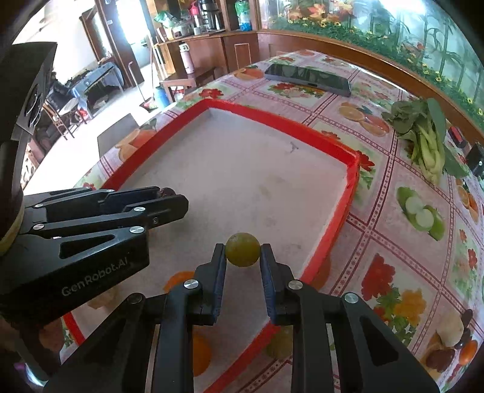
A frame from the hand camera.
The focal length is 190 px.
(1) Which is at less depth: the tray near (x=256, y=172) or the small green round fruit near (x=242, y=247)?
Solution: That would be the small green round fruit.
